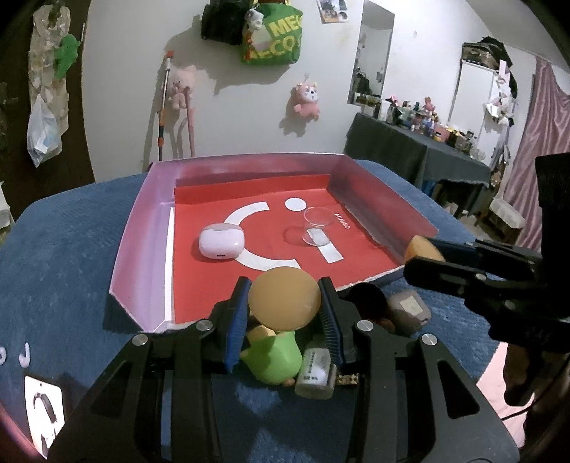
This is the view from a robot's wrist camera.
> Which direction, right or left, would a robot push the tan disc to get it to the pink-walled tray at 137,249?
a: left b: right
a
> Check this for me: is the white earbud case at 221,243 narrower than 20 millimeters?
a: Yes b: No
b
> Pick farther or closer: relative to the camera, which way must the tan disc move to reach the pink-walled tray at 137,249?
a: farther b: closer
a
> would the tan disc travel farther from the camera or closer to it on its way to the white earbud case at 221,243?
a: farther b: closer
a
